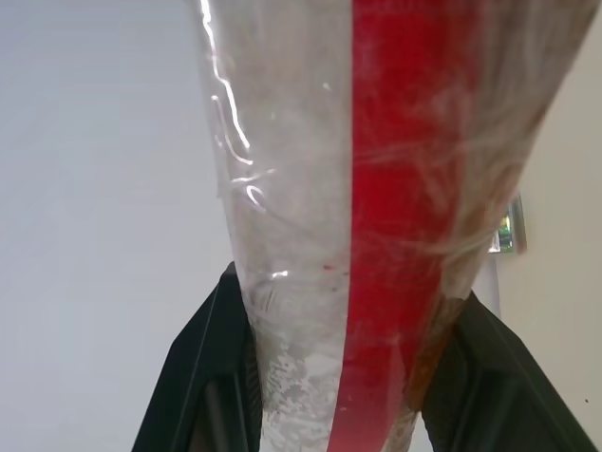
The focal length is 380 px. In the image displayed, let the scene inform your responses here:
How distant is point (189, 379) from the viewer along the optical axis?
6.1cm

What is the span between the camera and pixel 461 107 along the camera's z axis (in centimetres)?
6.0

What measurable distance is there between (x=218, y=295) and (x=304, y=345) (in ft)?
0.061

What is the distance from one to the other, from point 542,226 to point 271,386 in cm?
42.1

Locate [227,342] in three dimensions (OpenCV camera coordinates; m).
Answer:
(-0.013, 0.020, 0.065)

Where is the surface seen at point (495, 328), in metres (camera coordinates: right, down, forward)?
(0.035, 0.019, 0.068)

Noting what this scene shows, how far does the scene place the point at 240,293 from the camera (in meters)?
0.072

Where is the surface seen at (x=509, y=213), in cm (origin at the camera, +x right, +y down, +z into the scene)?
(24.5, -1.5, 43.7)

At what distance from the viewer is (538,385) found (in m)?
0.063

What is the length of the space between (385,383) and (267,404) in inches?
1.00

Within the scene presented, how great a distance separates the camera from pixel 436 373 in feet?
0.232

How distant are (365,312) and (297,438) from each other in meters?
0.036

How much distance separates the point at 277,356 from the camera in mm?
70

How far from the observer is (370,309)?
0.204 feet

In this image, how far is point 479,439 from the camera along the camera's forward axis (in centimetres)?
6.4

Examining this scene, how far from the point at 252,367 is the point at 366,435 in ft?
0.093

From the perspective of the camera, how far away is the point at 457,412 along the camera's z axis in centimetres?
6.5
